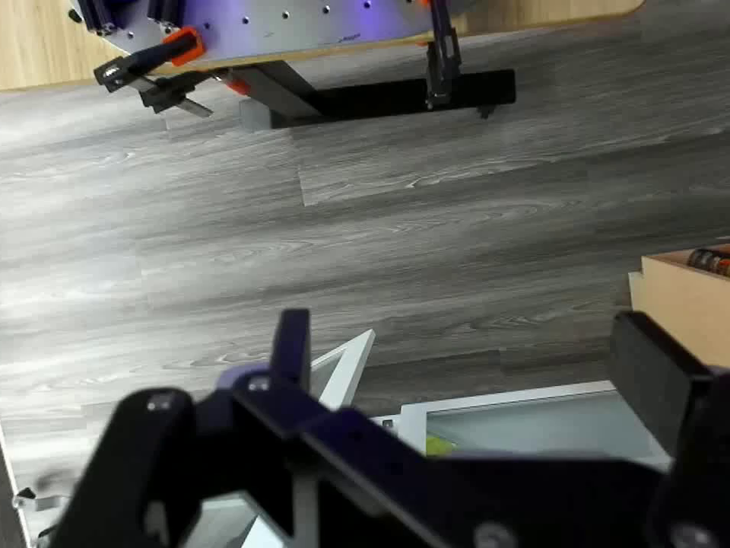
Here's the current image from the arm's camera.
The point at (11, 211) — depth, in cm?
Its depth is about 166.2 cm.
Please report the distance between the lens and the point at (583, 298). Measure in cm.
It's about 152.8 cm away.
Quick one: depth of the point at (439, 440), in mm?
Its depth is about 1377 mm.
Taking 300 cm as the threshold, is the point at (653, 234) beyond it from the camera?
No.
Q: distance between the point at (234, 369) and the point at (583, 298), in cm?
About 101.8 cm apart.
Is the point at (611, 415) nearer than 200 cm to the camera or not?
Yes.
